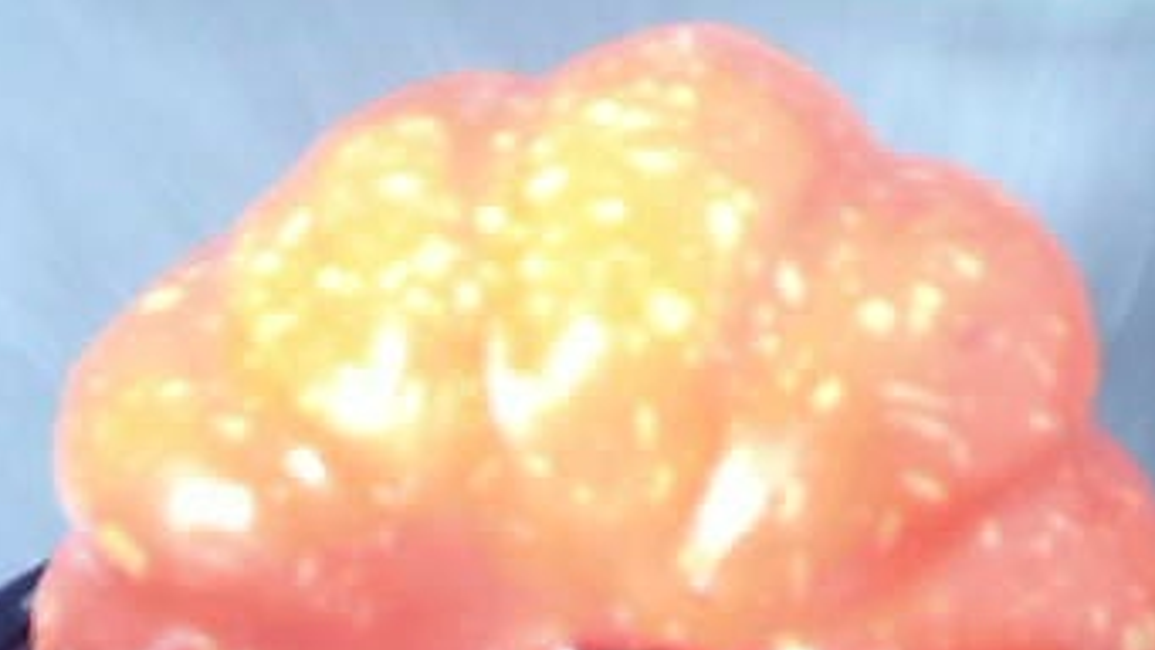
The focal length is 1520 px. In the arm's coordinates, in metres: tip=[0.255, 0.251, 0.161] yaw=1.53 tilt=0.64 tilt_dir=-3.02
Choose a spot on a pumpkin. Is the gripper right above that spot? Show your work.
Pumpkin: at (624, 560)
Going straight down, the gripper lands at: (594, 577)
Offset right in the image ≈ 0.007 m
Offset up in the image ≈ -0.003 m
Image right, in the arm's axes = (cos(yaw), sin(yaw)) = (cos(1.53), sin(1.53)) = (0.041, 0.999)
Image up, in the arm's axes = (-sin(yaw), cos(yaw)) = (-0.999, 0.041)
Move = offset right * image right + offset up * image up = 0.007 * (0.041, 0.999) + (-0.003) * (-0.999, 0.041) = (0.003, 0.007) m
New position = tip + move = (0.255, 0.251) + (0.003, 0.007) = (0.258, 0.258) m
Distance to move = sqrt(0.003^2 + 0.007^2) = 0.008 m
Lined up (within 0.02 m)? 0.008 < 0.02, so yes
